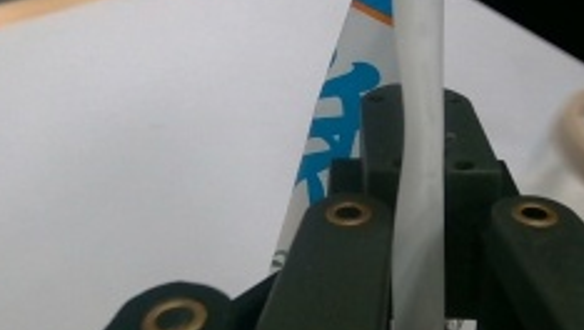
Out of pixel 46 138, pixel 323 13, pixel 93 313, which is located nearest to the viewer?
pixel 93 313

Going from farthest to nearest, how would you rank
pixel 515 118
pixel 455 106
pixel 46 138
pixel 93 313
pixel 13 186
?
pixel 515 118
pixel 46 138
pixel 13 186
pixel 93 313
pixel 455 106

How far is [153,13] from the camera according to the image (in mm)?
418

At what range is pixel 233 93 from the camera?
0.370 m

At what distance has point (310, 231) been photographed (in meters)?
0.076

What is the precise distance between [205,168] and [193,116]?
0.147 feet

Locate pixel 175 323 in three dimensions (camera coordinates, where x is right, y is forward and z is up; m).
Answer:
(-0.013, 0.064, -0.018)

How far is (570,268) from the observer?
2.45 inches

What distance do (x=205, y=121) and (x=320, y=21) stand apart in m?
0.159

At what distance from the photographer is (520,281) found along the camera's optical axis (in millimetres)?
63

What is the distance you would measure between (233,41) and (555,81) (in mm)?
281

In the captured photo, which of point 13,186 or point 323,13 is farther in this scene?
point 323,13

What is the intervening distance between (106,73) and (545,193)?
27.8cm

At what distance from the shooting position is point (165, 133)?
0.335m

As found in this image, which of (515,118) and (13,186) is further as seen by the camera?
(515,118)

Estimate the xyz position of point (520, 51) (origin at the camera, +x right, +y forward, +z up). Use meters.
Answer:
(0.213, 0.478, 0.106)

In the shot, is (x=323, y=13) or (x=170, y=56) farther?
(x=323, y=13)

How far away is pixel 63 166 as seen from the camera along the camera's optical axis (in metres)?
0.307

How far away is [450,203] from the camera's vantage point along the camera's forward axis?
0.085 m

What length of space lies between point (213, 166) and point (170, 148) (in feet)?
0.088

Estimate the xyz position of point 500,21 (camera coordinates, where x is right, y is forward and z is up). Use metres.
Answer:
(0.208, 0.512, 0.143)

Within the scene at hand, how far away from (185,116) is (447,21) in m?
0.276

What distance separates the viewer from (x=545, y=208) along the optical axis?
75 mm
